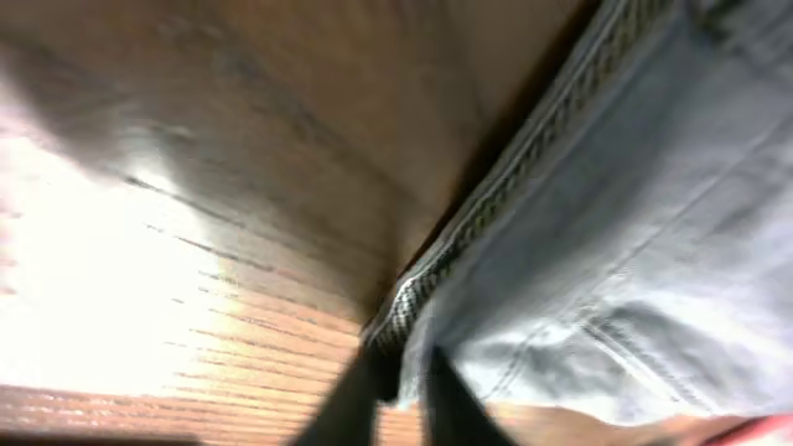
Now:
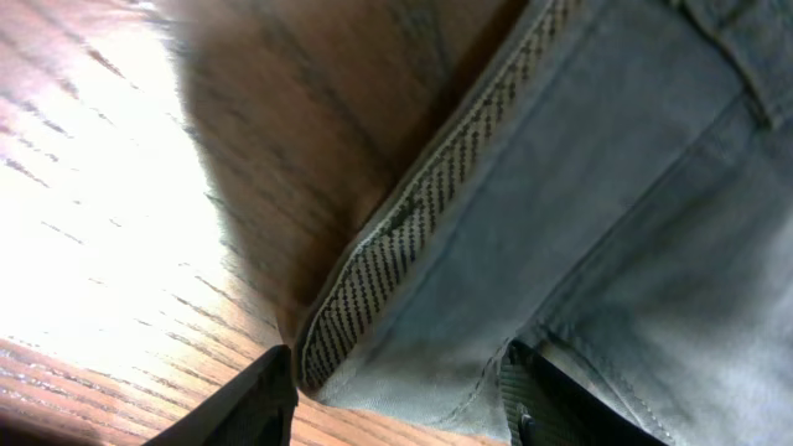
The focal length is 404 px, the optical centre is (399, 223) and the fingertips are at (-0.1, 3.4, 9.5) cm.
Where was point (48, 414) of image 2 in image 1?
[153, 431]
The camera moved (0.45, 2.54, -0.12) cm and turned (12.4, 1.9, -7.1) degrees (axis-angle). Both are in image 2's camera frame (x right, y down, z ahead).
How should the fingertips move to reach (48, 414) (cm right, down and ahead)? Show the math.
Match in image 1: (153, 431)
Lens distortion: small
With the camera's turn undone = (153, 431) rotated by (-12.4, -1.9, 7.1) degrees = (62, 523)
Disparity in y = 523 − 414 = 109 px
Pixels from centre = 523 − 223 = 300 px
Depth = (focal length × move down − pixels from centre × move ahead) / disparity = (404 × 2.54 − 300 × (-0.12)) / 109 = (1026.16 − (-36)) / 109 = 1062.16 / 109 = 9.7 cm
Right of the camera = (x − centre x) × depth / focal length = (48 − 399) × 9.7 / 404 = -8.4 cm
Down from the camera = (y − centre y) × depth / focal length = (414 − 223) × 9.7 / 404 = 4.6 cm
From the fingertips = (right, down, depth) − fingertips = (-8.4, 4.6, 9.7) − (-0.1, 3.4, 9.5) = (-8.3, 1.2, 0.2) cm
If I closed now, would that point be between the fingertips? no
